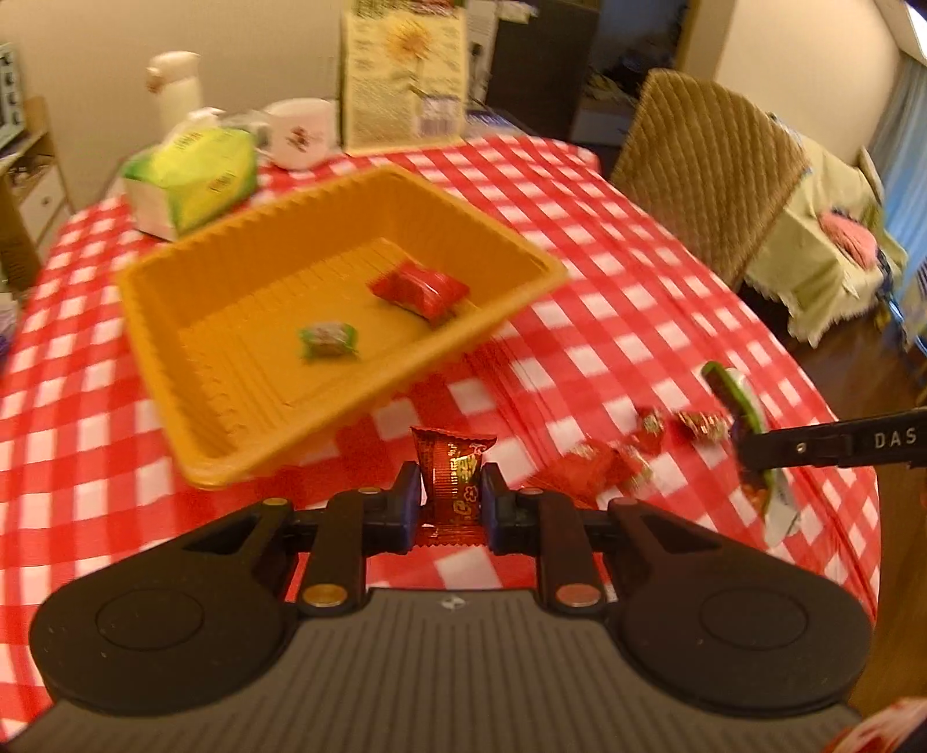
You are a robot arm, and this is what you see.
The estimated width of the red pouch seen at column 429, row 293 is 35 millimeters.
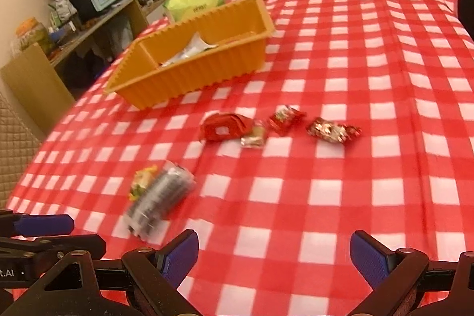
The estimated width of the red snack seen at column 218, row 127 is 30 millimeters.
